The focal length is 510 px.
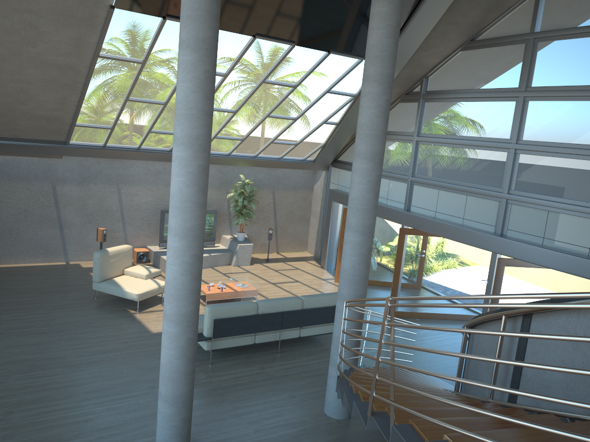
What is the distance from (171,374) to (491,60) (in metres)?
7.80

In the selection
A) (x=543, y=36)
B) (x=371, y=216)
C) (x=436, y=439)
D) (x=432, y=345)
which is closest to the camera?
(x=436, y=439)

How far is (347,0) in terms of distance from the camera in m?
8.01

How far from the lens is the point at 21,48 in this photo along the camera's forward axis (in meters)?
7.95

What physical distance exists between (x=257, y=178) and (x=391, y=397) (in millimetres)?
12390

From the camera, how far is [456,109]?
1012 cm

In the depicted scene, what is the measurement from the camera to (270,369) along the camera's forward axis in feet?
26.4

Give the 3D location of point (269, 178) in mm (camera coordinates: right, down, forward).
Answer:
(-749, -1266, 15273)

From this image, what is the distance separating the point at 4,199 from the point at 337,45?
8334mm

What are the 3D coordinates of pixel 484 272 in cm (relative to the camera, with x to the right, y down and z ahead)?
(416, 113, 1119)

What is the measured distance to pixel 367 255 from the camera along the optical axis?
21.3 feet

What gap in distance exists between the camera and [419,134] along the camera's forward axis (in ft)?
36.3

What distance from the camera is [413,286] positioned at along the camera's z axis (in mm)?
11034

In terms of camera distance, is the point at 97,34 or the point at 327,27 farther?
the point at 327,27

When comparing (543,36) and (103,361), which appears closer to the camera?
(103,361)

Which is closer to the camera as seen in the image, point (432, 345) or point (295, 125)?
point (432, 345)

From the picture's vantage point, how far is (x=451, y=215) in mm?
10212

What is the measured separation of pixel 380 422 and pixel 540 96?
23.8 ft

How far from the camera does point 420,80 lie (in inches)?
432

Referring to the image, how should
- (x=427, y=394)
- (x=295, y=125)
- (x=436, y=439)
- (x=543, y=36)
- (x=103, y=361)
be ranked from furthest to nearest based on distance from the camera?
1. (x=295, y=125)
2. (x=543, y=36)
3. (x=103, y=361)
4. (x=436, y=439)
5. (x=427, y=394)

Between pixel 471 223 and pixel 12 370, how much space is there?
26.5ft

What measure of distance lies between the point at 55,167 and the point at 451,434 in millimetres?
11838

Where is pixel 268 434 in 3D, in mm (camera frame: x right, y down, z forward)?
(-332, 2647, 6336)
